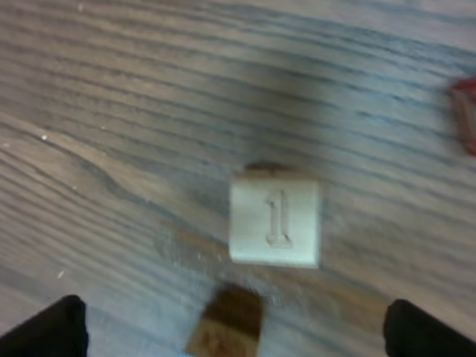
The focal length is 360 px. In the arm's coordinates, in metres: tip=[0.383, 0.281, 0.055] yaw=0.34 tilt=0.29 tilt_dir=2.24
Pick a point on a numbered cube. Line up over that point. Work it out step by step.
Numbered cube: pixel (276, 197)
Going straight down, the gripper lands at: (253, 272)
Gap right in the picture ≈ 0.007 m
Gap up in the picture ≈ 0.026 m
Picture right, in the arm's axes = (cos(yaw), sin(yaw)) = (cos(0.34), sin(0.34)) = (0.943, 0.333)
Picture up, in the arm's axes = (-sin(yaw), cos(yaw)) = (-0.333, 0.943)
Move = gap right * picture right + gap up * picture up = 0.007 * (0.943, 0.333) + 0.026 * (-0.333, 0.943) = (-0.002, 0.027) m
Goal = tip + move = (0.383, 0.281) + (-0.002, 0.027) = (0.381, 0.308) m
Distance to move = sqrt((-0.002)^2 + 0.027^2) = 0.027 m
Lined up before the move (within 0.02 m)? 0.027 >= 0.02, so no
